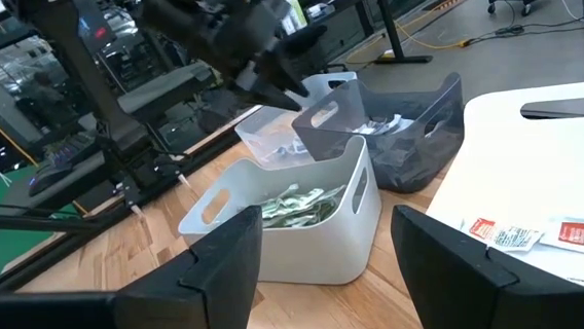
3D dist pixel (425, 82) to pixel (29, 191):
278 cm
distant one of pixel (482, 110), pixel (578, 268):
pixel (482, 110)
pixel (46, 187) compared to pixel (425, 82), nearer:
pixel (46, 187)
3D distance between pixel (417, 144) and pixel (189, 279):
35 cm
